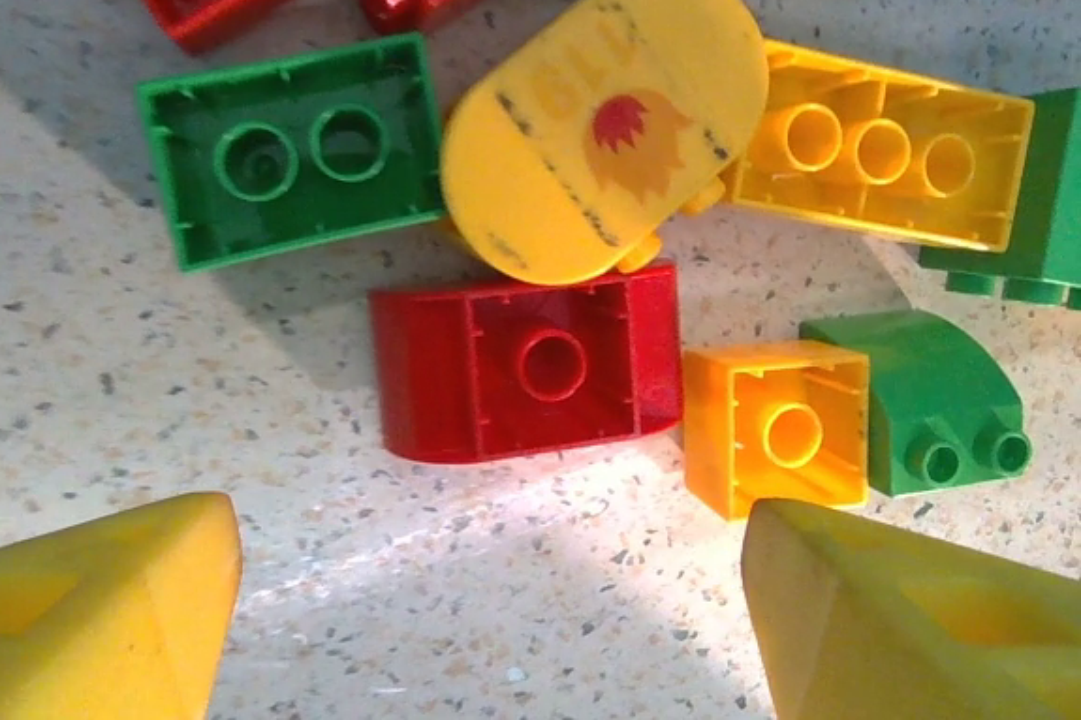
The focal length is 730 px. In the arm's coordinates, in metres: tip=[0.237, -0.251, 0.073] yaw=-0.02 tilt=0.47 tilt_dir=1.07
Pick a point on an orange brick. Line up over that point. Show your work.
Orange brick: pixel (777, 423)
Going straight down, the gripper lands at: (438, 442)
Offset right in the image ≈ 0.070 m
Offset up in the image ≈ -0.001 m
Image right, in the arm's axes = (cos(yaw), sin(yaw)) = (cos(-0.02), sin(-0.02)) = (1.000, -0.020)
Image up, in the arm's axes = (-sin(yaw), cos(yaw)) = (0.020, 1.000)
Move = offset right × image right + offset up × image up = 0.070 × (1.000, -0.020) + (-0.001) × (0.020, 1.000) = (0.070, -0.002) m
New position = tip + move = (0.237, -0.251) + (0.070, -0.002) = (0.307, -0.253) m
Distance to move = √(0.070² + (-0.002)²) = 0.070 m
Lined up before the move (within 0.02 m)? 0.070 ≥ 0.02, so no
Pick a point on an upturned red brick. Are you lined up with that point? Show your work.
Upturned red brick: pixel (527, 363)
Going straight down, the gripper lands at: (438, 442)
Offset right in the image ≈ 0.018 m
Offset up in the image ≈ 0.014 m
Image right, in the arm's axes = (cos(yaw), sin(yaw)) = (cos(-0.02), sin(-0.02)) = (1.000, -0.020)
Image up, in the arm's axes = (-sin(yaw), cos(yaw)) = (0.020, 1.000)
Move = offset right × image right + offset up × image up = 0.018 × (1.000, -0.020) + 0.014 × (0.020, 1.000) = (0.018, 0.014) m
New position = tip + move = (0.237, -0.251) + (0.018, 0.014) = (0.255, -0.237) m
Distance to move = √(0.018² + 0.014²) = 0.023 m
Lined up (within 0.02 m)? 0.023 ≥ 0.02, so no
